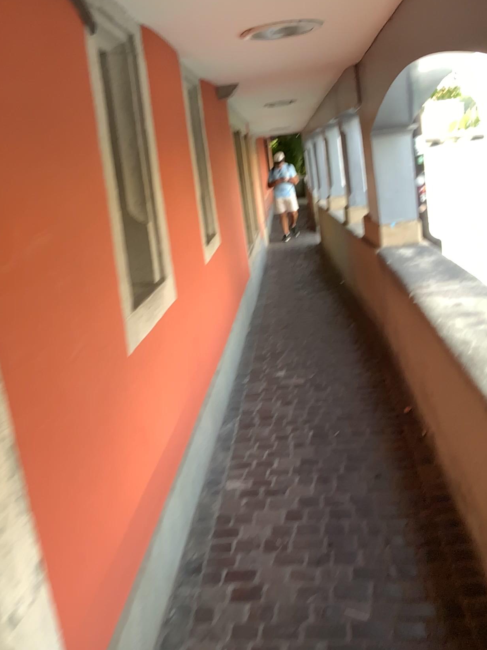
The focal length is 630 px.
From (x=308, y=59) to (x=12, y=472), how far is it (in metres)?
3.30

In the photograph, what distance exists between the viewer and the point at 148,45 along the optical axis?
108 inches

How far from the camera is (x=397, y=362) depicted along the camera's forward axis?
385 centimetres

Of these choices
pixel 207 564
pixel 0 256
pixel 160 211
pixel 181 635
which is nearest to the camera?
pixel 0 256

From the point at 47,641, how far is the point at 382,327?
11.2ft

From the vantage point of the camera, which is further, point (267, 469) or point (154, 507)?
point (267, 469)

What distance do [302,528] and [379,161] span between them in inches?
129

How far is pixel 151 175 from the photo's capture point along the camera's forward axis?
108 inches

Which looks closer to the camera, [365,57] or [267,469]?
[267,469]

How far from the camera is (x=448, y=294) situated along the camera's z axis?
10.2ft

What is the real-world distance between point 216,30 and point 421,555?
7.53ft

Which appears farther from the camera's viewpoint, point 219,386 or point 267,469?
point 219,386

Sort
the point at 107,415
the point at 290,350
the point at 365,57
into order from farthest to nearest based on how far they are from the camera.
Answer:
1. the point at 290,350
2. the point at 365,57
3. the point at 107,415

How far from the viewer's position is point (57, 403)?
4.86 ft

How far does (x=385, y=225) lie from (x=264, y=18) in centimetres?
258

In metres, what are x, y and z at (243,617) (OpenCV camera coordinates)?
(0.00, 0.94, 2.06)

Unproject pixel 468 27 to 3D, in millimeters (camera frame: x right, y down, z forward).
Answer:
(610, -806, 1700)

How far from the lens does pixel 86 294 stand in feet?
5.67

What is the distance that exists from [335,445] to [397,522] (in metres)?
0.76

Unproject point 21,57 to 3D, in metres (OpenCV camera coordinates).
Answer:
(-0.51, -0.61, 1.43)

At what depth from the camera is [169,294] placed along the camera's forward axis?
9.16ft

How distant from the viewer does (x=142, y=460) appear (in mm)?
2160

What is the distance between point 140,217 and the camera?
264 centimetres
